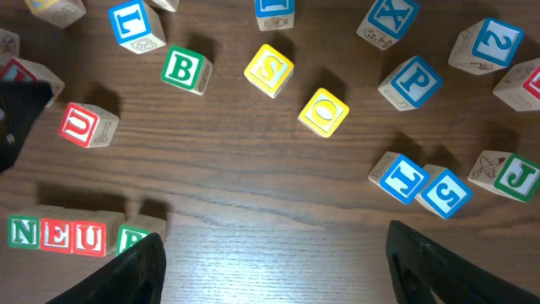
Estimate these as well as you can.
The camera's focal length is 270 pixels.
From where this photo was taken, how far away is the surface at (x=79, y=99)? ~25.9 cm
How far is the surface at (x=249, y=119) to the surface at (x=79, y=99)? ~16.4 cm
Please tell me the depth of the surface at (x=139, y=196) as seen from the camera. ~26.2 cm
Would you say the surface at (x=32, y=206) lies more than 10 cm from where the camera is? True or false? true
What depth would a depth sensor at the camera report for the surface at (x=334, y=285)? ~25.5 cm
